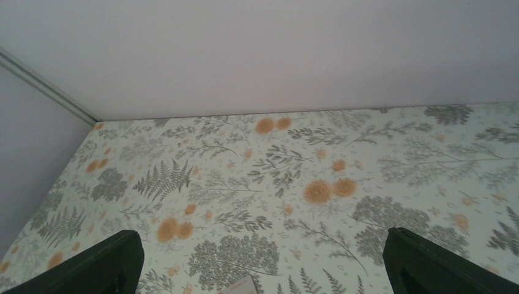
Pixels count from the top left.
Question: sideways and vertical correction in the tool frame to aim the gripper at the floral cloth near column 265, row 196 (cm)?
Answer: It's 0.1 cm left and 18.4 cm down.

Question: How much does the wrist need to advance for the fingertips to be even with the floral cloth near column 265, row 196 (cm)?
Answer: Approx. 28.7 cm.

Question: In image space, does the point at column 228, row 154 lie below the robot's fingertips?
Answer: No.

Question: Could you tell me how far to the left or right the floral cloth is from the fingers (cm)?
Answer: Roughly 0.1 cm left for the floral cloth.

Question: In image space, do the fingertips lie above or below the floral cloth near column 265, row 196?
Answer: In the frame, the fingertips are below the floral cloth near column 265, row 196.

